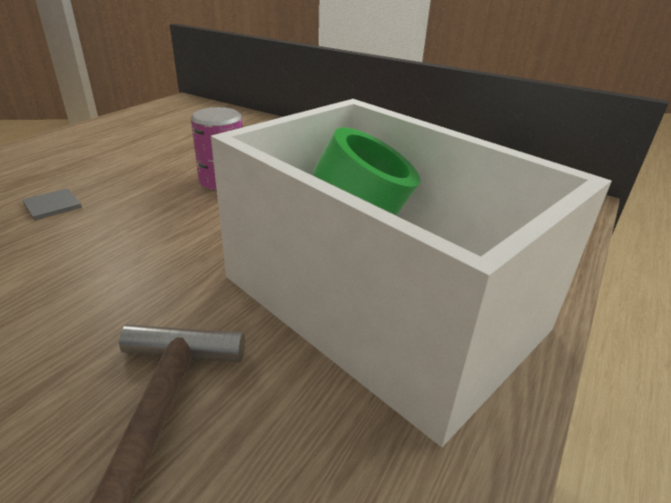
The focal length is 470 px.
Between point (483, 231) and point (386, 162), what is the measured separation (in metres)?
0.129

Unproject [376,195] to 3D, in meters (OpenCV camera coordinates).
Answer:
(0.040, -0.054, 0.459)

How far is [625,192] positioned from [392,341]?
587 millimetres

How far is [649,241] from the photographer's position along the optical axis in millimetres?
2075

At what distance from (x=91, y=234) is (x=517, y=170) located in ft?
1.701

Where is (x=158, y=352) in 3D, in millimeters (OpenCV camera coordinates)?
(-162, 93, 430)

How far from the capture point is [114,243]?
1.954 feet

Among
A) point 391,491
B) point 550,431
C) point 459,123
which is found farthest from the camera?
point 459,123

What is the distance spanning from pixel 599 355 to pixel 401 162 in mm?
1301

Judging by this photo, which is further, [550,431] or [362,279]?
[550,431]

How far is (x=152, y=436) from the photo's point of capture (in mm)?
352

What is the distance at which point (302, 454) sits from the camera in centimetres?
36.6

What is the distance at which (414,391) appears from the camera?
0.375 m

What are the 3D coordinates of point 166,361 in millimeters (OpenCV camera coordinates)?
(-145, 95, 404)

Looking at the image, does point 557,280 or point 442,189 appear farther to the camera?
point 442,189

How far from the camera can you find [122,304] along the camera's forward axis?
50.1 cm

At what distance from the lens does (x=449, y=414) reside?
1.165ft

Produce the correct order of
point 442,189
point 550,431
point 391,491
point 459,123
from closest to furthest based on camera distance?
point 391,491, point 550,431, point 442,189, point 459,123

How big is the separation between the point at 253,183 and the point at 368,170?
10.8 cm

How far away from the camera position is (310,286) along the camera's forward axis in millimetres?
426

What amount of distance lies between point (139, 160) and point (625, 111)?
0.776 m

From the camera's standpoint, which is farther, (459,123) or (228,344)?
(459,123)

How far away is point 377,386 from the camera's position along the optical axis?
41.0cm
